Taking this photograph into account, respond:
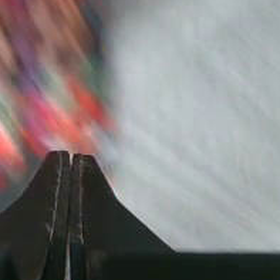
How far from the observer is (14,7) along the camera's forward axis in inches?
6.51

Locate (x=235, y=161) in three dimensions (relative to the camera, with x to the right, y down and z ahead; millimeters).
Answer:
(35, 8, 212)

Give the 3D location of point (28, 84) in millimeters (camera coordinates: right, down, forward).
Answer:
(-38, -19, 185)

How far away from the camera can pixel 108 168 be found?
0.696 feet

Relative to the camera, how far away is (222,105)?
0.194 meters

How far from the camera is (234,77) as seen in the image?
0.187 m

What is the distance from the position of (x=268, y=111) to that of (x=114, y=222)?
4.54 inches

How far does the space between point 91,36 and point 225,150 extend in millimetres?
68

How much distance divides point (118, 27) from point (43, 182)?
7.4cm

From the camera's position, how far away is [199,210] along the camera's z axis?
0.229 meters

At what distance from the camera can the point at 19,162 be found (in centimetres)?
20.8

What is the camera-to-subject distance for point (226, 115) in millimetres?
197

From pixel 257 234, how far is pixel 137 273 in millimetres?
206

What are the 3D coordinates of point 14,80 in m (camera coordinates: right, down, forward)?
(-0.042, -0.020, 0.183)

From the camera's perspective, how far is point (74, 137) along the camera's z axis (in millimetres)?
201

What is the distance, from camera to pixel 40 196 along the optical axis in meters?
0.106
